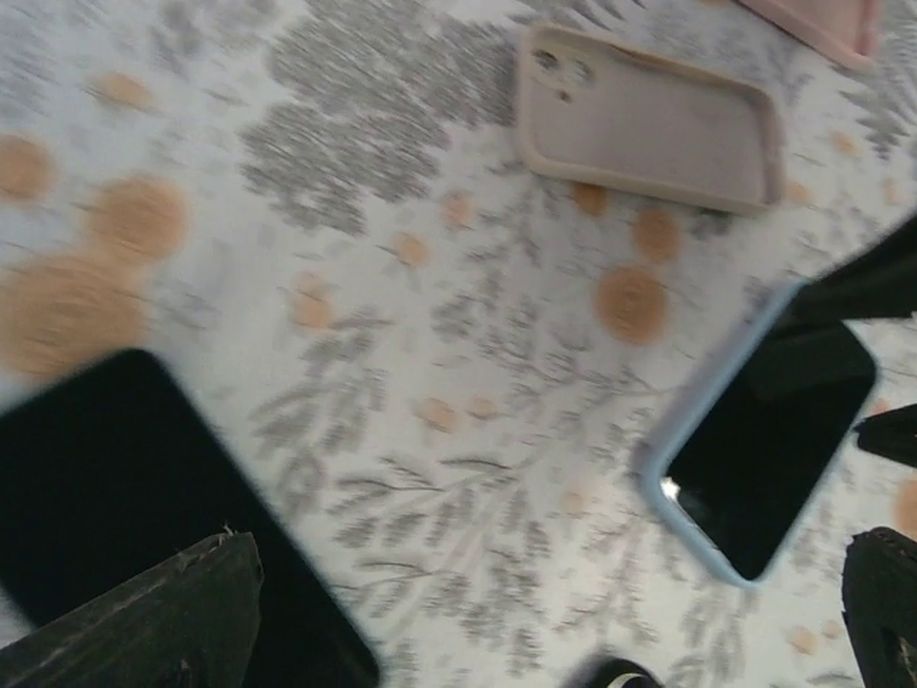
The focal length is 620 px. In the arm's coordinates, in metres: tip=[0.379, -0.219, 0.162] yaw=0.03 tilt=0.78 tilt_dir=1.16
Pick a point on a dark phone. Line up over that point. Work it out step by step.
Dark phone: at (93, 480)
Where the gripper would land: (391, 528)
Offset right in the picture ≈ -0.095 m
Offset up in the picture ≈ 0.016 m
Picture right, in the arm's axes = (cos(yaw), sin(yaw)) = (cos(0.03), sin(0.03)) = (1.000, 0.030)
Picture up, in the arm's axes = (-sin(yaw), cos(yaw)) = (-0.030, 1.000)
Move = offset right × picture right + offset up × picture up = -0.095 × (1.000, 0.030) + 0.016 × (-0.030, 1.000) = (-0.095, 0.013) m
New position = tip + move = (0.379, -0.219) + (-0.095, 0.013) = (0.284, -0.206) m
Length of the move = √((-0.095)² + 0.013²) = 0.096 m
Lined up before the move (within 0.02 m)? 0.096 ≥ 0.02, so no
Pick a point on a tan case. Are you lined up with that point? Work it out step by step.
Tan case: at (642, 125)
Where the gripper would land: (391, 528)
Offset right in the picture ≈ 0.116 m
Offset up in the picture ≈ 0.195 m
Picture right, in the arm's axes = (cos(yaw), sin(yaw)) = (cos(0.03), sin(0.03)) = (1.000, 0.030)
Picture up, in the arm's axes = (-sin(yaw), cos(yaw)) = (-0.030, 1.000)
Move = offset right × picture right + offset up × picture up = 0.116 × (1.000, 0.030) + 0.195 × (-0.030, 1.000) = (0.110, 0.198) m
New position = tip + move = (0.379, -0.219) + (0.110, 0.198) = (0.489, -0.021) m
Length of the move = √(0.110² + 0.198²) = 0.227 m
Lined up (within 0.02 m)? 0.227 ≥ 0.02, so no
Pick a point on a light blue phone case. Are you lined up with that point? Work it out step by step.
Light blue phone case: at (671, 433)
Where the gripper would land: (391, 528)
Offset right in the picture ≈ 0.125 m
Offset up in the picture ≈ 0.039 m
Picture right, in the arm's axes = (cos(yaw), sin(yaw)) = (cos(0.03), sin(0.03)) = (1.000, 0.030)
Picture up, in the arm's axes = (-sin(yaw), cos(yaw)) = (-0.030, 1.000)
Move = offset right × picture right + offset up × picture up = 0.125 × (1.000, 0.030) + 0.039 × (-0.030, 1.000) = (0.124, 0.043) m
New position = tip + move = (0.379, -0.219) + (0.124, 0.043) = (0.503, -0.176) m
Length of the move = √(0.124² + 0.043²) = 0.131 m
Lined up (within 0.02 m)? 0.131 ≥ 0.02, so no
